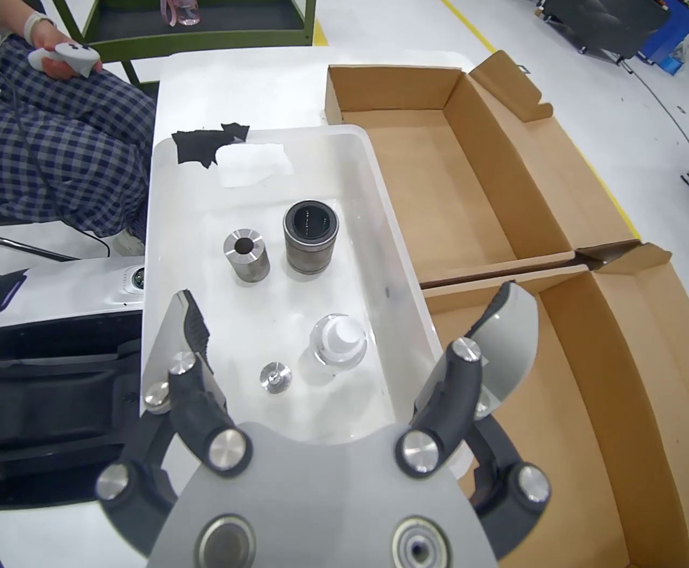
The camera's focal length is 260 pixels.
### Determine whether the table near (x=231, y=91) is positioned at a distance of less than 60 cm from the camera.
yes

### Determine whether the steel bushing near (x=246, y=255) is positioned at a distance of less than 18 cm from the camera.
no

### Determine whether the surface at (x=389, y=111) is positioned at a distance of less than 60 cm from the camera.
yes

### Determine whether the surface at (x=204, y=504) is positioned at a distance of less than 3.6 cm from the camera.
no

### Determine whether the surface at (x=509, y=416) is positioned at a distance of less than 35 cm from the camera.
yes

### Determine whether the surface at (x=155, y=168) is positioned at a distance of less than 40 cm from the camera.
yes

